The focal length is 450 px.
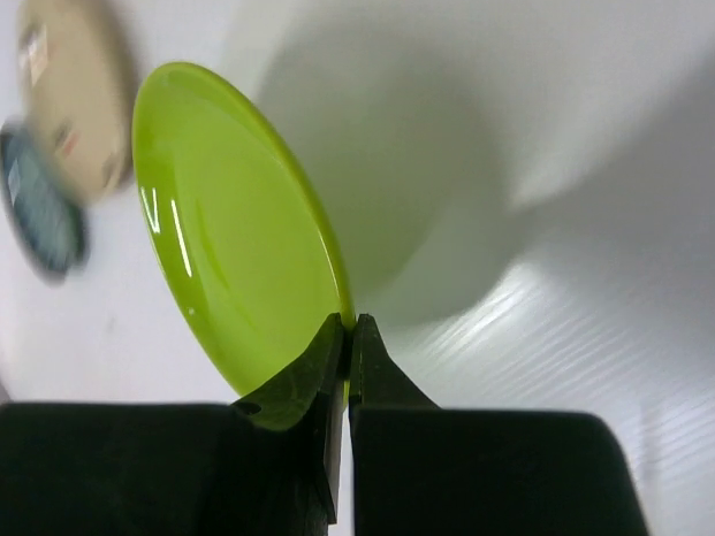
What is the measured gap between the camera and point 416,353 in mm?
214

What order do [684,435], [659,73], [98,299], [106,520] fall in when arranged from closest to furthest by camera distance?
[106,520] → [659,73] → [684,435] → [98,299]

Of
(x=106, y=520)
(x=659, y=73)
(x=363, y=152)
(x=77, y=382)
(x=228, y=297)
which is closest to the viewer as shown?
(x=106, y=520)

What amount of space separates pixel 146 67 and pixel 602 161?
0.270m

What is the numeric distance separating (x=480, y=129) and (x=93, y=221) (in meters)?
0.366

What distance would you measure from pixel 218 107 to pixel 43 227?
1.362 ft

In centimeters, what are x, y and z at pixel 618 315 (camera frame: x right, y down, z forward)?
(9.0, 1.6, 15.2)

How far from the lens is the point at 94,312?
465 millimetres

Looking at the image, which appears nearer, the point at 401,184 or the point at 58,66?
the point at 401,184

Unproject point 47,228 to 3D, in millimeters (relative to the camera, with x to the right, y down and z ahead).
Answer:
(-319, -41, 469)

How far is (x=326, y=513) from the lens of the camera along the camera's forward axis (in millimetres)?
71

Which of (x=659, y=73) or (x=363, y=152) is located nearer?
(x=659, y=73)

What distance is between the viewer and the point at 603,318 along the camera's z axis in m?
0.156

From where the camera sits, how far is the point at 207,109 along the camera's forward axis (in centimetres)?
17.0

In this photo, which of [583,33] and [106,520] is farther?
[583,33]

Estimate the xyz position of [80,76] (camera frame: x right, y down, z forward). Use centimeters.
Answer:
(-20.6, -14.3, 33.8)

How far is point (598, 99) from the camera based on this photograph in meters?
0.138

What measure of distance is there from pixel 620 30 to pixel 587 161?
0.038 metres

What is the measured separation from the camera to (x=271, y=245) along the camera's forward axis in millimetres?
185

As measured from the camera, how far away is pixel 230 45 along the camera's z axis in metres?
0.231

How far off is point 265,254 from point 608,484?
17.1cm

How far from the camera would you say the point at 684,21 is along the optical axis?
0.393 ft

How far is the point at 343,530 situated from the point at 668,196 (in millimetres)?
130
